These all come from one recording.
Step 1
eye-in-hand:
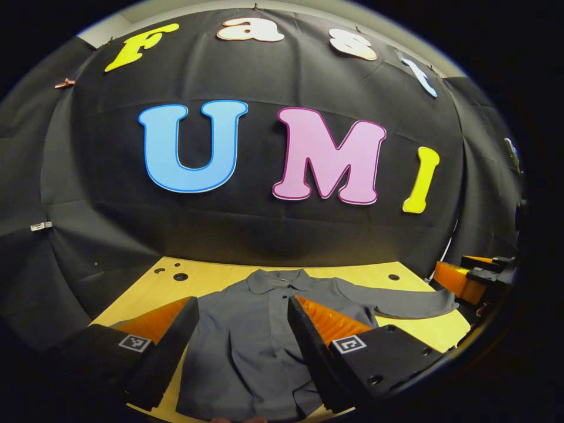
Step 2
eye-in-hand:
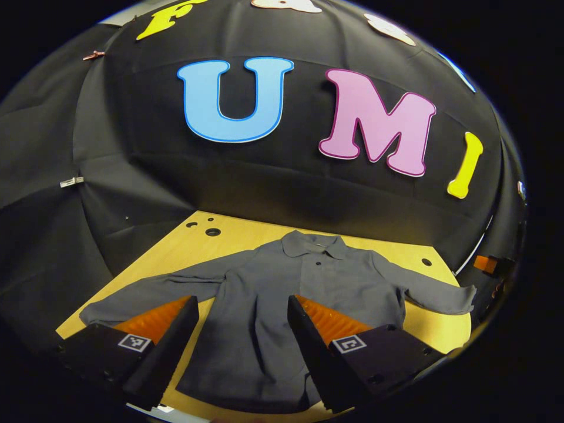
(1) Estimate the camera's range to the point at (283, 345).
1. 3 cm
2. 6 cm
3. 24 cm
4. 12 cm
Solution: 3. 24 cm
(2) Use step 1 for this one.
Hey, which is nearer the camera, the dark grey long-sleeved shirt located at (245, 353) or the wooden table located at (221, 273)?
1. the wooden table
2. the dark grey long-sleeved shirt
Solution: 2. the dark grey long-sleeved shirt
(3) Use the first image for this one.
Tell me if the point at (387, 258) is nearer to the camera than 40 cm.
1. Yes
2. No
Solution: 2. No
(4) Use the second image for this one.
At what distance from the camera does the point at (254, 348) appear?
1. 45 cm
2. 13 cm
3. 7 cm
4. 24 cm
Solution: 4. 24 cm
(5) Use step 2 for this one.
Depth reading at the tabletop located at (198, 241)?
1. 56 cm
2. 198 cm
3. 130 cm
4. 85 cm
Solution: 1. 56 cm
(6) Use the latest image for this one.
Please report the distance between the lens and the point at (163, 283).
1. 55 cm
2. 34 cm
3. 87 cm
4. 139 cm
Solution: 2. 34 cm
